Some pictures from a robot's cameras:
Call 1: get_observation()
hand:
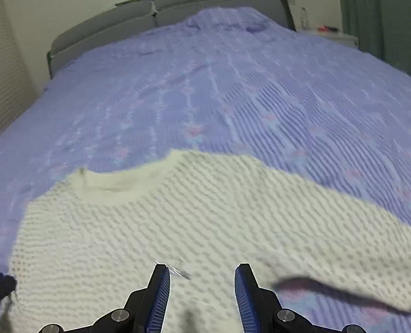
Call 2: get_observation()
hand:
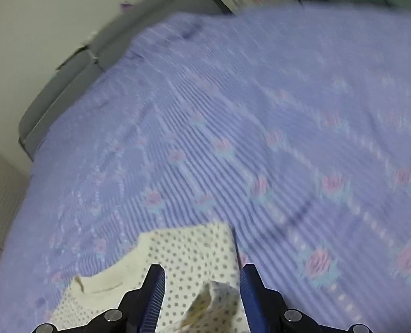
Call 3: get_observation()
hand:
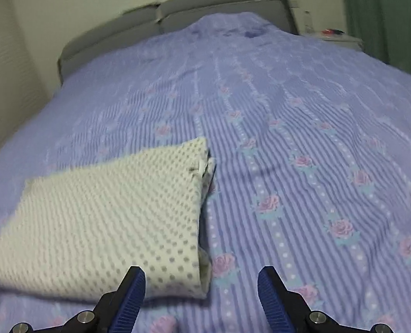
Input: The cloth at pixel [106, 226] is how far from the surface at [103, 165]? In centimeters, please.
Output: ~11.6 cm
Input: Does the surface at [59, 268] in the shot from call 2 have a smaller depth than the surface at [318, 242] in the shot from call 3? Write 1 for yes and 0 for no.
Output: 0
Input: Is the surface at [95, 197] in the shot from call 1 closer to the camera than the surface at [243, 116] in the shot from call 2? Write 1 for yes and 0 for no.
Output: 1
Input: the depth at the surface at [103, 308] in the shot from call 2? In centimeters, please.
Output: ~20.4 cm
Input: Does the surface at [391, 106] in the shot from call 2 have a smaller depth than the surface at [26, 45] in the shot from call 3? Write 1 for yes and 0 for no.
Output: 1
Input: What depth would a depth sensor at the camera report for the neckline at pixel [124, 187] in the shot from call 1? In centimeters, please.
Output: ~24.8 cm
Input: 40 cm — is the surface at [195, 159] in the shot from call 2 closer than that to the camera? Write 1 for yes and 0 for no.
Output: 1
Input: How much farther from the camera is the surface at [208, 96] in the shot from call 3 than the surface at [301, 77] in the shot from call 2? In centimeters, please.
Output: 12.7 cm
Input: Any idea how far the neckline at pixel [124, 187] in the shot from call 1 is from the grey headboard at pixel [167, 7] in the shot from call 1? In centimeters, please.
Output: ~166.6 cm
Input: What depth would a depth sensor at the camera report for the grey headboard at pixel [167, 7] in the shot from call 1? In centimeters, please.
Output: ~141.9 cm
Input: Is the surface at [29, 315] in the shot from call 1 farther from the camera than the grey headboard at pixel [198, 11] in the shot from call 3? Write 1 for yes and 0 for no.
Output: 0
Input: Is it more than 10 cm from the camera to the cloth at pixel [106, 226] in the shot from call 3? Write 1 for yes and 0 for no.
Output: 1
